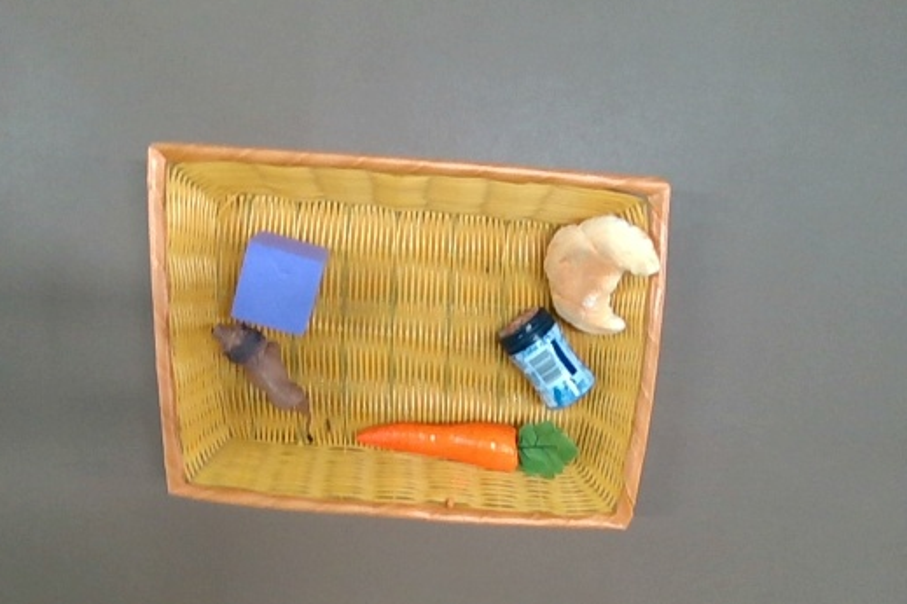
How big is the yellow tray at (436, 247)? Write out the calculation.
Real size ≈ 39.4 cm
Opposite edges: (157, 321), (657, 355)
Size in the image = √((657 - 157)² + (355 - 321)²) = 501 px
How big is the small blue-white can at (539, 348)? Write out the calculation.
Real size ≈ 8.4 cm
Opposite edges: (517, 318), (577, 399)
Size in the image = √((577 - 517)² + (399 - 318)²) = 101 px
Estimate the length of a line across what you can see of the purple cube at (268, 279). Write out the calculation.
Real size ≈ 6.0 cm
Opposite edges: (241, 272), (317, 293)
Size in the image = √((317 - 241)² + (293 - 272)²) = 79 px
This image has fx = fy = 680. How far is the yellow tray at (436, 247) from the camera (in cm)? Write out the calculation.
Depth = focal length × real size / size in the image = 680 × 39.4 / 501 = 53.5 cm
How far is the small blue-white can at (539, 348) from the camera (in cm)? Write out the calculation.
Depth = focal length × real size / size in the image = 680 × 8.4 / 101 = 56.6 cm
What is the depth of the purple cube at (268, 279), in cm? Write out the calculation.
Depth = focal length × real size / size in the image = 680 × 6.0 / 79 = 51.6 cm
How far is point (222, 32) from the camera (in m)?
0.541
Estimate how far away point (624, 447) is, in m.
0.564
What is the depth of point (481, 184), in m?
0.507
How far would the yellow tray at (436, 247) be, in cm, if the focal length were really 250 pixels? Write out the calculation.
Depth = focal length × real size / size in the image = 250 × 39.4 / 501 = 19.7 cm
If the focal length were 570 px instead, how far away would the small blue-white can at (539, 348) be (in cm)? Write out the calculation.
Depth = focal length × real size / size in the image = 570 × 8.4 / 101 = 47.4 cm
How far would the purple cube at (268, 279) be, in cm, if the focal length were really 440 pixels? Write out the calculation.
Depth = focal length × real size / size in the image = 440 × 6.0 / 79 = 33.4 cm
